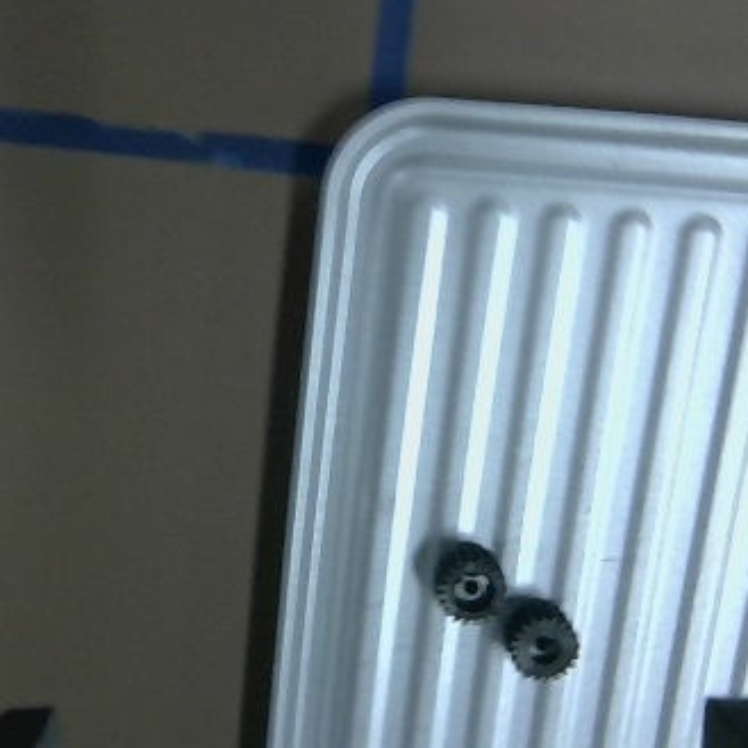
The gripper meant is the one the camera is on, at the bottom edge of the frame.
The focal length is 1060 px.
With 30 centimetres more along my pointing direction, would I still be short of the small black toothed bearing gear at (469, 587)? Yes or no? No.
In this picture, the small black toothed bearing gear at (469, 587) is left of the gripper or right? Right.
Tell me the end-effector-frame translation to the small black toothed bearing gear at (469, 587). Right: 4.0 centimetres, down: 3.2 centimetres, forward: 15.8 centimetres.
